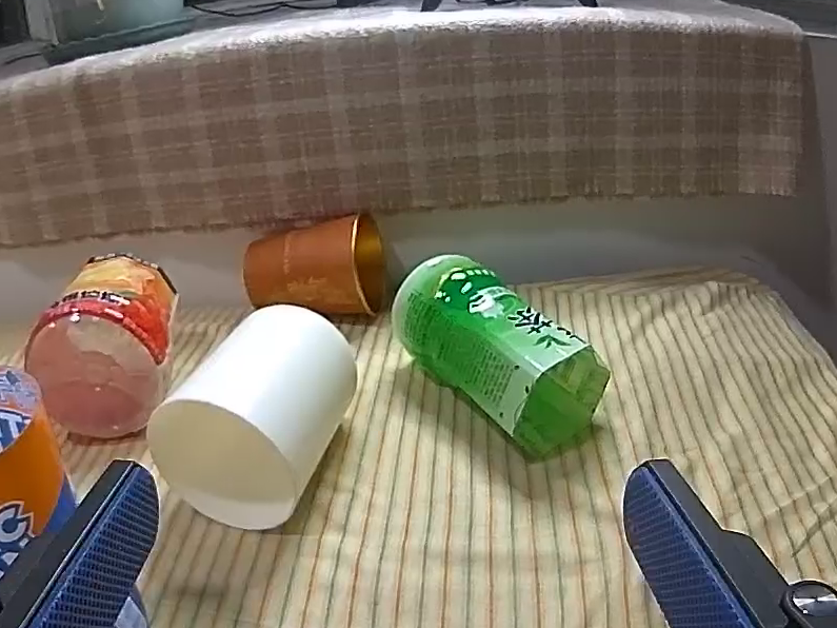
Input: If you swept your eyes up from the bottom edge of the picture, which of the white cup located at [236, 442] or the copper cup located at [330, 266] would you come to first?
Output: The white cup
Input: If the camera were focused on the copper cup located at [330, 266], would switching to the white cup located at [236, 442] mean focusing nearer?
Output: Yes
